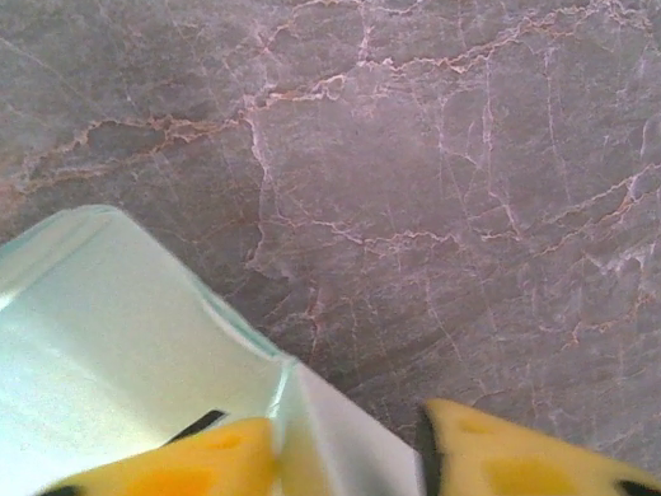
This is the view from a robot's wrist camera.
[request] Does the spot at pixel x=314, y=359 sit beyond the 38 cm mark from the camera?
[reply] nope
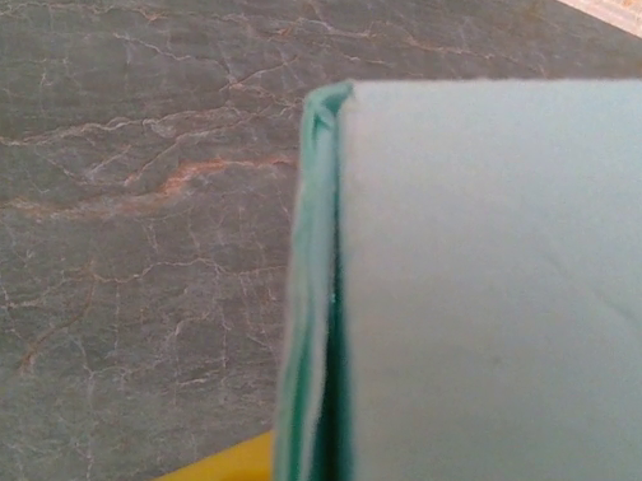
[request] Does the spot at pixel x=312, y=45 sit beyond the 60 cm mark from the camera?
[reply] nope
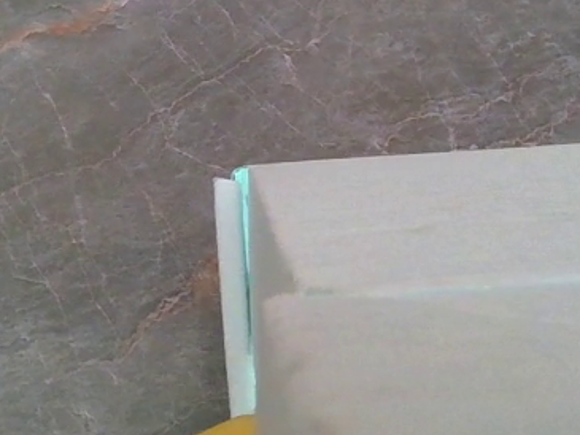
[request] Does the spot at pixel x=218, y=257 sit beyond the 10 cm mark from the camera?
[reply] yep
